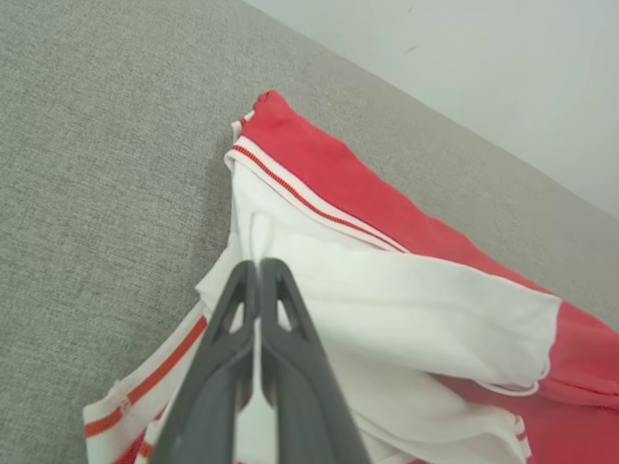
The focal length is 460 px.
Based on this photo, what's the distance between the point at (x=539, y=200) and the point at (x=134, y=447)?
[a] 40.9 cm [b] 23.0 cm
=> a
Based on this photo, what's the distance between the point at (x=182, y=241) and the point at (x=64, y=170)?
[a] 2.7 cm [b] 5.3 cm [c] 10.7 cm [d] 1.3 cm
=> b
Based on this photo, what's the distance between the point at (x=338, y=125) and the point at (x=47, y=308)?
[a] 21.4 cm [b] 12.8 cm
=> a
